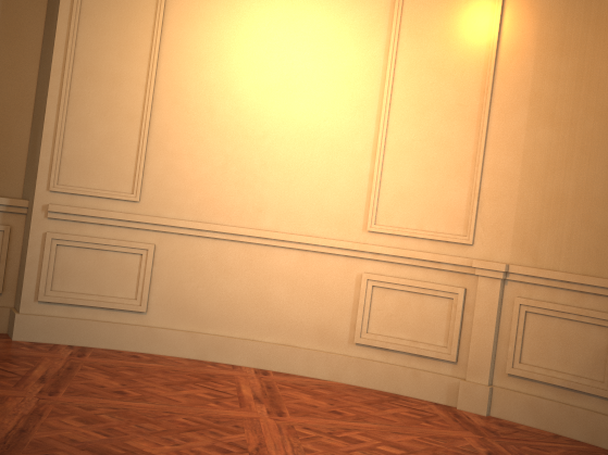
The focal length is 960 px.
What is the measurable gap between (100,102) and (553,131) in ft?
9.46

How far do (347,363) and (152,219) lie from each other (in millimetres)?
1560

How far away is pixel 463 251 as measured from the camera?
18.9 ft

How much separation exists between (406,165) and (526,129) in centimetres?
81

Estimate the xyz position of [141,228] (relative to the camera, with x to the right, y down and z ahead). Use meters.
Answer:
(-1.05, 0.01, 6.35)

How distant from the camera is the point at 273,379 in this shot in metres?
5.93

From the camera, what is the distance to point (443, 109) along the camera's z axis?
5.88 meters

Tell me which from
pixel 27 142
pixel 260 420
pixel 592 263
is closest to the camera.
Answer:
pixel 260 420

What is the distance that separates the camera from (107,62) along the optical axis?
20.7ft

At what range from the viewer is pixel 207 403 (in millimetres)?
5024

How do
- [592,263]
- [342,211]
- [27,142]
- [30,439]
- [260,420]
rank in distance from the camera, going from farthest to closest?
[27,142], [342,211], [592,263], [260,420], [30,439]

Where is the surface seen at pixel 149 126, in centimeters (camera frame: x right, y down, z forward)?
(-100, -66, 634)

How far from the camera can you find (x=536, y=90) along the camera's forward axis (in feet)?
18.2

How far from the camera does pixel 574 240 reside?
531 cm

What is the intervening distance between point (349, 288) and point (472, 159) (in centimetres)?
113

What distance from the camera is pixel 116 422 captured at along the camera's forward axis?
4396 millimetres

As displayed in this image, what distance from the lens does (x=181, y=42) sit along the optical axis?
633cm

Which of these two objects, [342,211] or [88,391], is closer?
[88,391]

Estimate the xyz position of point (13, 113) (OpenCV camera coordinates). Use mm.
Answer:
(-1976, -781, 6674)

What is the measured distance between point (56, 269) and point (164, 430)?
2.27 m

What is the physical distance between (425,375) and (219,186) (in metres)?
1.81

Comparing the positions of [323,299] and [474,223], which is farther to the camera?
[323,299]

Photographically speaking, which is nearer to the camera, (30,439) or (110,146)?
(30,439)
